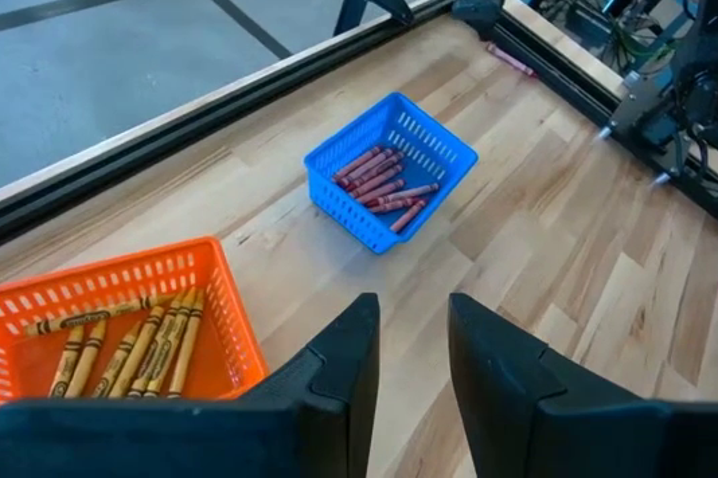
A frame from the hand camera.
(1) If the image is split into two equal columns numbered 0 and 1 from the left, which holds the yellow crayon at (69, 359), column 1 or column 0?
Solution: Column 0.
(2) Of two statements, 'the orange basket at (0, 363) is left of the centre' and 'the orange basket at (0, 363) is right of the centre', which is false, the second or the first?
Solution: The second.
